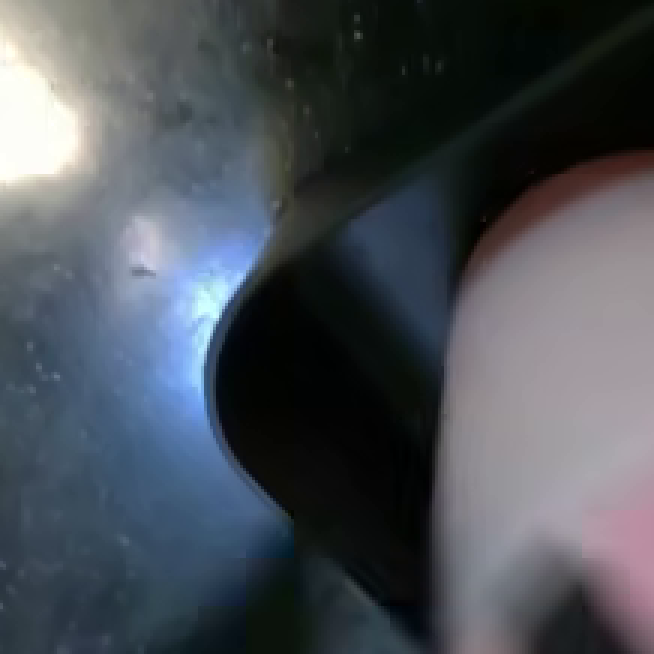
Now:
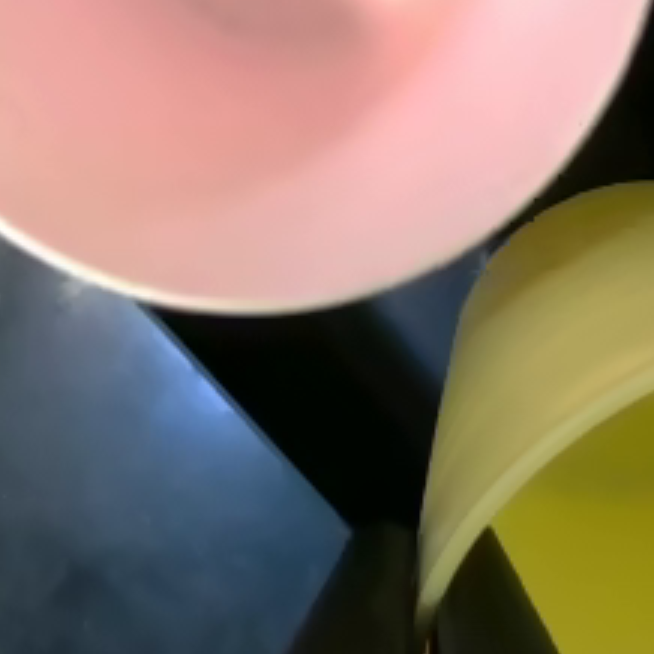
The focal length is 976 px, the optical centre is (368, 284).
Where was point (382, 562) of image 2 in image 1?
on the gripper
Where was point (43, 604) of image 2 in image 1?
out of view
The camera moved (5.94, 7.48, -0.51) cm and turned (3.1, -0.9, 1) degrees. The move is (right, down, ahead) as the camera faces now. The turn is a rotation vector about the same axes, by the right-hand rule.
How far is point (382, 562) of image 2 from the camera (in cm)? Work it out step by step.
In image 1: it moves with the camera, so can't triangulate
Estimated depth ≈ 8.6 cm
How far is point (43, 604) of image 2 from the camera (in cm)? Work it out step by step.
In image 1: out of view, so can't triangulate
Estimated depth ≈ 21.3 cm
